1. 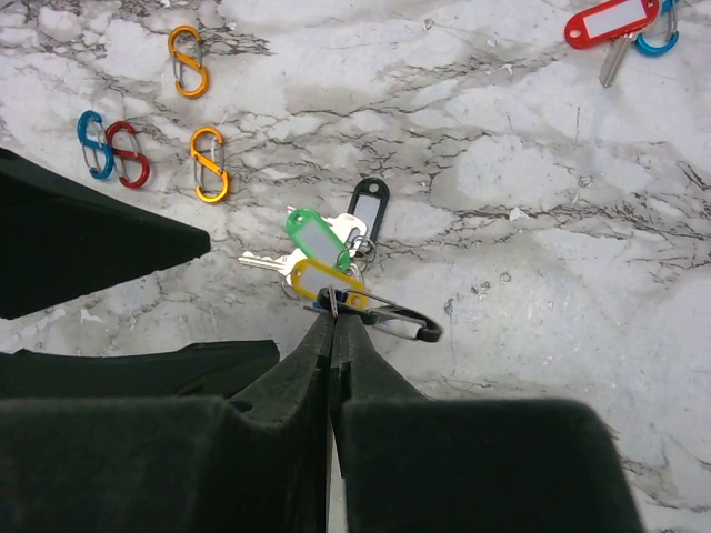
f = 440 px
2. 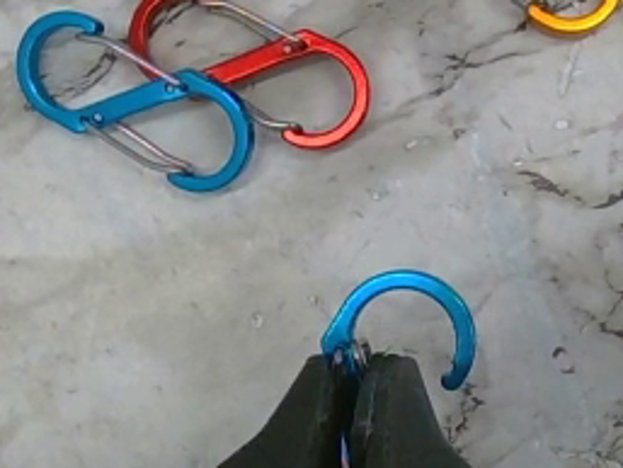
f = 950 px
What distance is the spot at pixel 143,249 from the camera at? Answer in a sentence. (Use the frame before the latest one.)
It's roughly 0.162 meters from the lens.
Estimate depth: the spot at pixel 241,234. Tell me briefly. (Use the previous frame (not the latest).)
Maybe 0.273 meters.
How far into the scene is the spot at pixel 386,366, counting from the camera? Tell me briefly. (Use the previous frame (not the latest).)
Looks like 0.096 meters.
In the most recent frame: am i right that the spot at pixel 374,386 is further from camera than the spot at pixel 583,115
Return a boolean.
false
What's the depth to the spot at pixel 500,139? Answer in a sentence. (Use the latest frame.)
Its depth is about 0.193 meters.
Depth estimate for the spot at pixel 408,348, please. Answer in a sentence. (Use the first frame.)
I'd say 0.250 meters.
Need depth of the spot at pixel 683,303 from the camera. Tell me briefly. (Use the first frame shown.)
Approximately 0.233 meters.
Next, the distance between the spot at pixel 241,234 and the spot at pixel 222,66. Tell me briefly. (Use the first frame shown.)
Around 0.117 meters, point to point.
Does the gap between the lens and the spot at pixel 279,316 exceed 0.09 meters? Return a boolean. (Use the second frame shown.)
true
